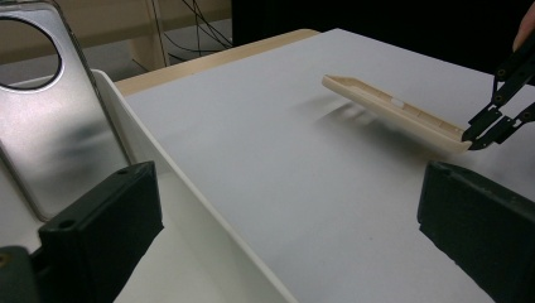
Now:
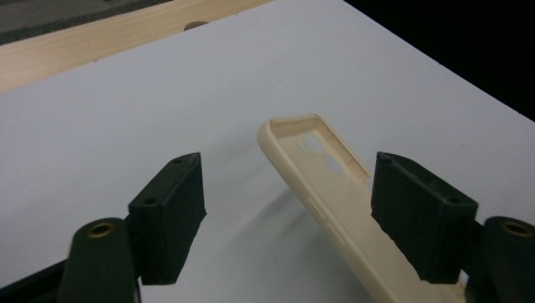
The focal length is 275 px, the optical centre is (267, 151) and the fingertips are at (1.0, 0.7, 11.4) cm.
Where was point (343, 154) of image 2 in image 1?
[375, 92]
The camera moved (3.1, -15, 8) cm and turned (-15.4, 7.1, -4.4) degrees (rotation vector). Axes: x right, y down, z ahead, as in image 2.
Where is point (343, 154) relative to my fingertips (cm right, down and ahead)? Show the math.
In image 1: (375, 92)
Lens distortion: small
Without the rotation = (375, 92) rotated by (15.4, -7.1, 4.4) degrees = (353, 20)
Disparity in y = 20 − 154 = -134 px
Pixels from centre = 20 − 151 = -131 px
Depth = (focal length × move down − pixels from centre × move ahead) / disparity = (275 × (-15) − (-131) × 8) / (-134) = (-4125 − (-1048)) / (-134) = -3077 / (-134) = 23.0 cm
Right of the camera = (x − centre x) × depth / focal length = (343 − 267) × 23.0 / 275 = 6.4 cm
Down from the camera = (y − centre y) × depth / focal length = (154 − 151) × 23.0 / 275 = 0.3 cm
Offset = (right, down, depth) − fingertips = (6.4, 0.3, 23.0) − (1.0, 0.7, 11.4) = (5.4, -0.4, 11.6) cm
Is that point where the fingertips would close? no
